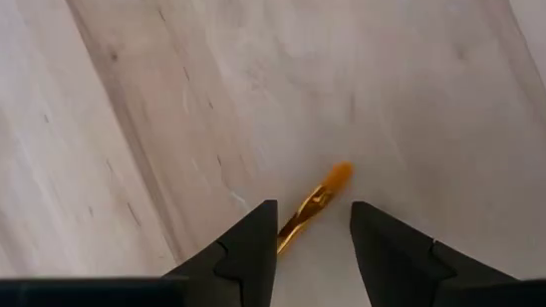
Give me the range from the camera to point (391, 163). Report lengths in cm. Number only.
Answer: 10.2
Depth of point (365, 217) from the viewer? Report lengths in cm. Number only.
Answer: 9.0
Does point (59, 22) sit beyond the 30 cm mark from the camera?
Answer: no
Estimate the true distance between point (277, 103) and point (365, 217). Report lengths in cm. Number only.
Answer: 4.7
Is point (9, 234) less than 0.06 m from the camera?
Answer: no
